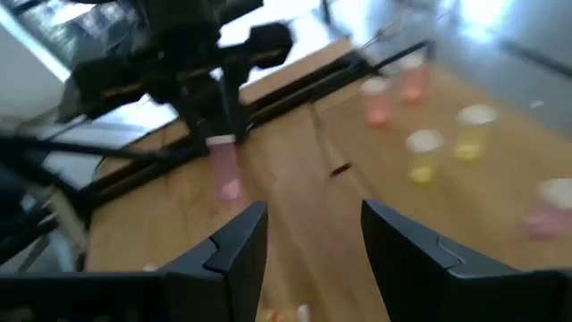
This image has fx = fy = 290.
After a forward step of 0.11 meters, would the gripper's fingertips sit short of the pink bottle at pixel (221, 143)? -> Yes.
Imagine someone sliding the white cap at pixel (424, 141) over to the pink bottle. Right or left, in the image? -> left
